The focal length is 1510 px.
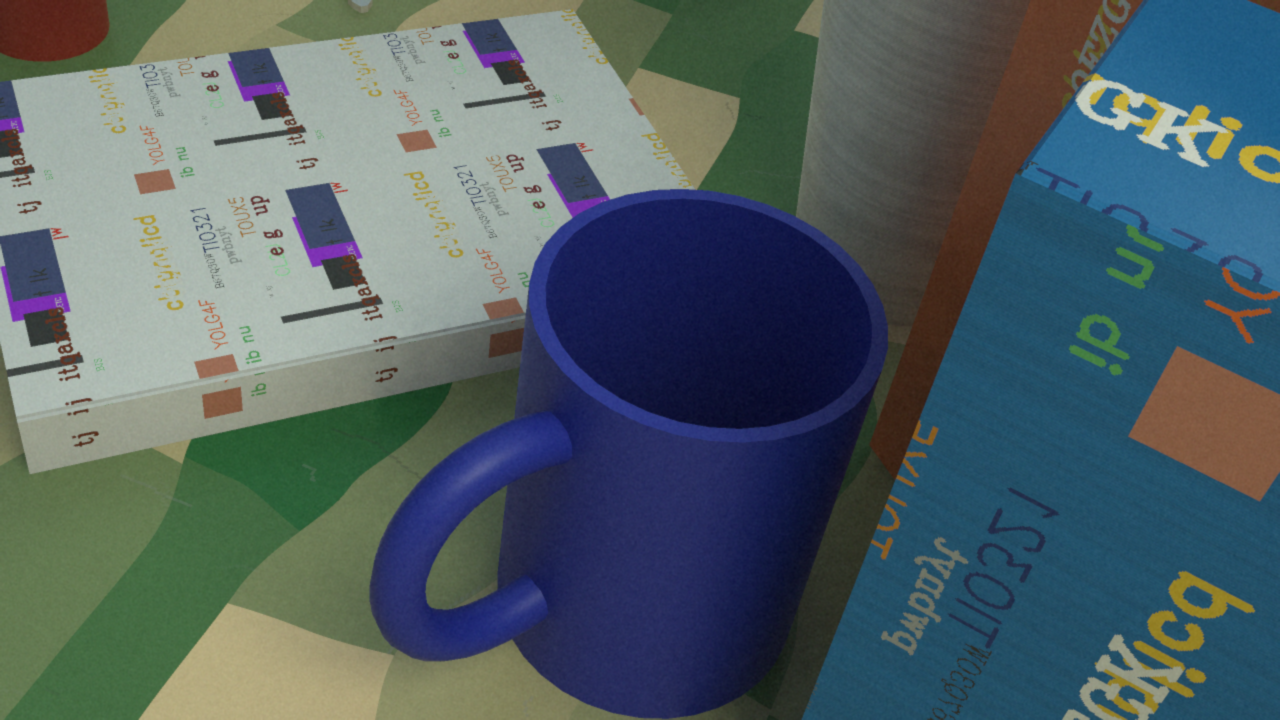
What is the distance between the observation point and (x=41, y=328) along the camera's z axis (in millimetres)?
341

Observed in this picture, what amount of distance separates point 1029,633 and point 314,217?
0.733 ft

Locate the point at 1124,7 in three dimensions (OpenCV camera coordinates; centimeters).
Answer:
(8.4, -6.1, 26.3)

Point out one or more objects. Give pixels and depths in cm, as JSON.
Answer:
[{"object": "mug", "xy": [634, 498], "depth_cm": 26.5}]

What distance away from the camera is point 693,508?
0.26 metres

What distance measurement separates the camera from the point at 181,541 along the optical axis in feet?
1.07

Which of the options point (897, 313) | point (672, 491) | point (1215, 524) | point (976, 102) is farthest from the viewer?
point (897, 313)

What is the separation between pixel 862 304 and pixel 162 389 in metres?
0.16

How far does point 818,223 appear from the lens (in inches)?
15.65

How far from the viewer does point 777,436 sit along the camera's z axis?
0.831 ft

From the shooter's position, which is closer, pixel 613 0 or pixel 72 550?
pixel 72 550

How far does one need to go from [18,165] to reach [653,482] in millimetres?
209

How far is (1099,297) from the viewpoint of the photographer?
0.18m

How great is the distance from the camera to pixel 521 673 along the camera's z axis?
1.036 feet

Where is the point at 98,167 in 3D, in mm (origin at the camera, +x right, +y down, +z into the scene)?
(-137, -49, 382)

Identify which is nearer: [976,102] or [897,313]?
[976,102]

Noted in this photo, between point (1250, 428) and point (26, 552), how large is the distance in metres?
0.25

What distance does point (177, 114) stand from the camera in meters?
0.40
